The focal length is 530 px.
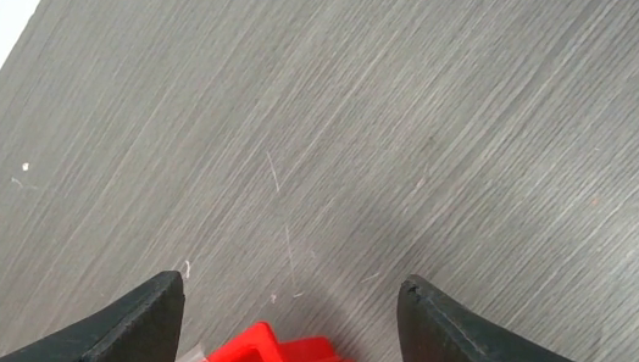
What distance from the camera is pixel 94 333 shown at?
9.4 cm

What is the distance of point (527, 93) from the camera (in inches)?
11.22

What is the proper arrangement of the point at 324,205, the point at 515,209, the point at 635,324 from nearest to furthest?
the point at 635,324 < the point at 515,209 < the point at 324,205

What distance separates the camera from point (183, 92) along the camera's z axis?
392 mm

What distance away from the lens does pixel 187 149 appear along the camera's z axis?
0.381 metres

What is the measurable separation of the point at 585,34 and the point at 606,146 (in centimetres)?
5.9

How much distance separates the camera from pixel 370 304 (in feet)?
0.984

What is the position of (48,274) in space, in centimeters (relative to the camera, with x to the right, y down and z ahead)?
(-22.6, 7.8, 42.4)

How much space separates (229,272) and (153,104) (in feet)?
0.489

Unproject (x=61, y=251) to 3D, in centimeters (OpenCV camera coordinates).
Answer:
(-21.3, 5.8, 42.2)

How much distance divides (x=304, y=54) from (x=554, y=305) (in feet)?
0.695

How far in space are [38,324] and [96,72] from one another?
216 mm

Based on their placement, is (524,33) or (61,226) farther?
(61,226)

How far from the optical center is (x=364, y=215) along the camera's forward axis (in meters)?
0.312

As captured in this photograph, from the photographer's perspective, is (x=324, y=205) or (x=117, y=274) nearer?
(x=324, y=205)

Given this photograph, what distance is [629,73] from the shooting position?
0.265 m

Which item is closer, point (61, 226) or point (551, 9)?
point (551, 9)

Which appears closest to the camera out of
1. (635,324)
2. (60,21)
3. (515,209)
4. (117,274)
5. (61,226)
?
(635,324)

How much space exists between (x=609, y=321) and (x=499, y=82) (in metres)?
0.133

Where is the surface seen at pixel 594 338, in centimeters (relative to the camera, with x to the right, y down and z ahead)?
(13.0, 7.5, 24.9)

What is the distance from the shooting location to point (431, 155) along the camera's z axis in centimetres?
30.1

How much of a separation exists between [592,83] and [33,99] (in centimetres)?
44.3

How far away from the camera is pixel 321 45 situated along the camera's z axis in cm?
34.7
